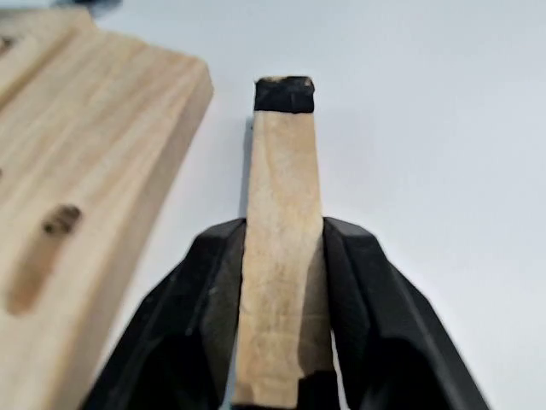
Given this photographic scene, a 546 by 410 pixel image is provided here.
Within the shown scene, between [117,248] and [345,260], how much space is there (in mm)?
73

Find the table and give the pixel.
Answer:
[426, 128]

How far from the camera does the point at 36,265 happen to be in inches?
3.10

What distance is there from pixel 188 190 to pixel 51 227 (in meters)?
0.052

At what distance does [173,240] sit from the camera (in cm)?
10.8

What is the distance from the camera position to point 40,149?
0.326 ft

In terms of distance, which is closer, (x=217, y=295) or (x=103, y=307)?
(x=217, y=295)

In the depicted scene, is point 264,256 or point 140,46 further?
point 140,46

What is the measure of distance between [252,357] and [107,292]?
2.05 inches

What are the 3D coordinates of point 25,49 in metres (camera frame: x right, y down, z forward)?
(-0.128, -0.086, 0.129)

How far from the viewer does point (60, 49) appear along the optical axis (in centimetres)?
13.1

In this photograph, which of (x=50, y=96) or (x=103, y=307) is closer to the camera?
(x=103, y=307)

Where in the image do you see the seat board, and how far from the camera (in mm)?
[76, 171], 96 mm

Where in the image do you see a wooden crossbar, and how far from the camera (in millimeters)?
(281,222), 93 millimeters

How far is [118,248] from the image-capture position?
0.286ft

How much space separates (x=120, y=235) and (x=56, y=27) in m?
0.140

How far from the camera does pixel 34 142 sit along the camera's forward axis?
10.1cm

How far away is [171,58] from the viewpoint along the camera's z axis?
13.3 centimetres

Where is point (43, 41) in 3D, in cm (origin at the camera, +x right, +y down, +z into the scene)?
(-12.3, -9.3, 13.3)

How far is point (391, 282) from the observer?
0.061 metres
